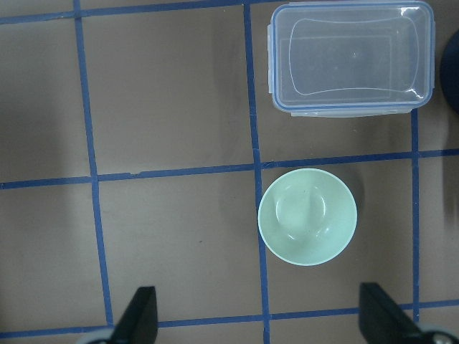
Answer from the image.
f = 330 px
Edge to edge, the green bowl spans 0.132 m.
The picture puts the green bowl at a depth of 0.497 m.
